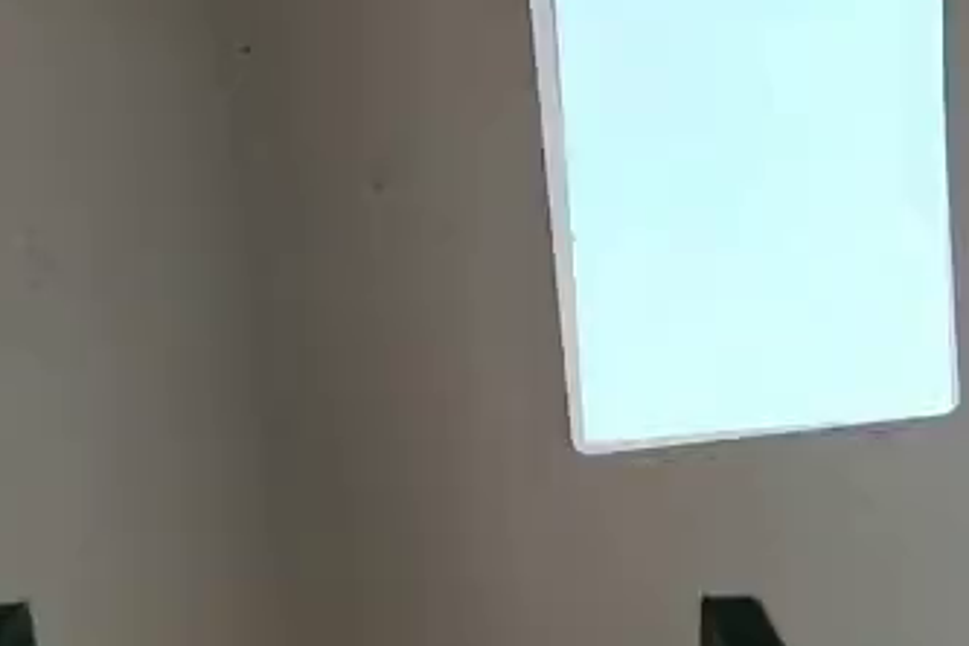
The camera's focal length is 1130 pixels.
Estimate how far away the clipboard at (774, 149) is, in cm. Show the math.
True size ≈ 21.8 cm
Opposite edges: (546, 167), (943, 136)
Size in the image = √((943 - 546)² + (167 - 136)²) = 398 px
Depth = focal length × true size / size in the image = 1130 × 21.8 / 398 = 61.9 cm
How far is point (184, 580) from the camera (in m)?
0.635
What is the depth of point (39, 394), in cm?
62.2
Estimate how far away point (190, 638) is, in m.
0.639
